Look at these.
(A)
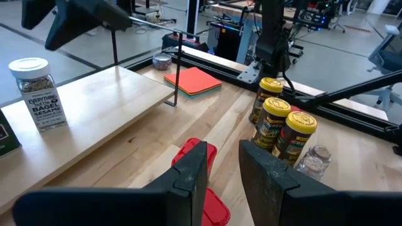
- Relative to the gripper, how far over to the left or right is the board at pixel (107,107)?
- 0.199 meters left
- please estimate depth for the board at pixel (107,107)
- 0.402 meters
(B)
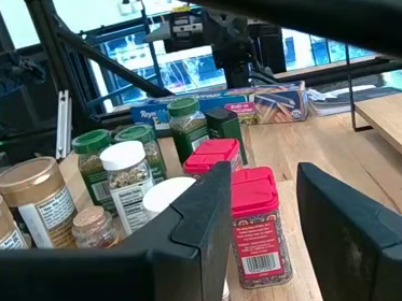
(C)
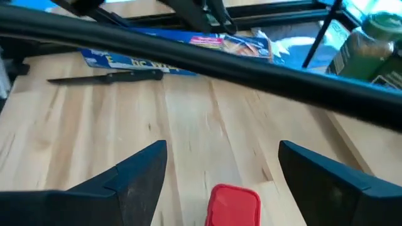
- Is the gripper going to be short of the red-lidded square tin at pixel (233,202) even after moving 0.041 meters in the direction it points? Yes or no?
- yes
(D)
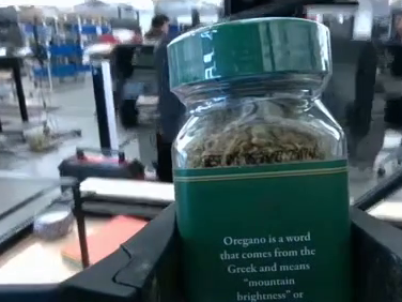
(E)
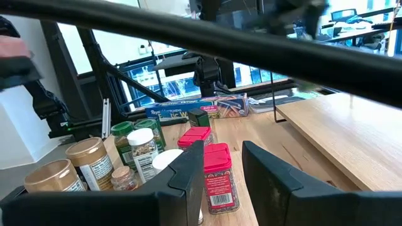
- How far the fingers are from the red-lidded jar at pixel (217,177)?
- 0.176 meters
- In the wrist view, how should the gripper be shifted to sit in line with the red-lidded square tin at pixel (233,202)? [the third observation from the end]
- 0.017 meters right, then 0.087 meters down
